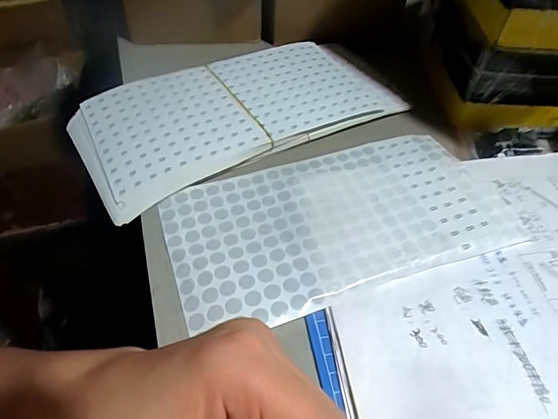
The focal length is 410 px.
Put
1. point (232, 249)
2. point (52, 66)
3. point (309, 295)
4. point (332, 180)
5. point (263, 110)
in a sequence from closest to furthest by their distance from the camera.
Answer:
point (309, 295) < point (232, 249) < point (332, 180) < point (263, 110) < point (52, 66)

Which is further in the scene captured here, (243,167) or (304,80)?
(304,80)

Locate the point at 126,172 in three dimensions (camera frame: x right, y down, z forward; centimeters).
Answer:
(-11.3, -2.7, 30.3)

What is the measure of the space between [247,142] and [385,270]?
5.58 inches

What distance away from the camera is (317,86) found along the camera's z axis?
14.24 inches

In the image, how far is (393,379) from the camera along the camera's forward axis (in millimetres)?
213

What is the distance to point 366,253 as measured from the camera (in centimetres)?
25.9

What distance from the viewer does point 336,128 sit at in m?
0.343

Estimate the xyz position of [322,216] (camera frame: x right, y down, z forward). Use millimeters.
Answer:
(30, 5, 278)

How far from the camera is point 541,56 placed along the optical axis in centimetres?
30.0

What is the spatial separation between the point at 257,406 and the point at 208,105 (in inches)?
10.25

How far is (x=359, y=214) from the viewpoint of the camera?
28.1 cm

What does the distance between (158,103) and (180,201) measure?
0.105m

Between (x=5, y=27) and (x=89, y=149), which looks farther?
(x=5, y=27)

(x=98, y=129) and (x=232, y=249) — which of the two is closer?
(x=232, y=249)

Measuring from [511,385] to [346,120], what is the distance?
0.720ft

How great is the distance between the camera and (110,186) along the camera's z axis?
29.9cm

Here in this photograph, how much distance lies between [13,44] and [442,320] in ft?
3.985

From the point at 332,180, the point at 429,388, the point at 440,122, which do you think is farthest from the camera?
the point at 440,122

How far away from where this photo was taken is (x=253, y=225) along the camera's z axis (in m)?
0.277

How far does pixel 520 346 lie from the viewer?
227mm

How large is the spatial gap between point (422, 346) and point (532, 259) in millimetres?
102

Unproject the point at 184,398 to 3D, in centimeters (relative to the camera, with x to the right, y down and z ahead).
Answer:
(-3.3, 6.7, 14.4)
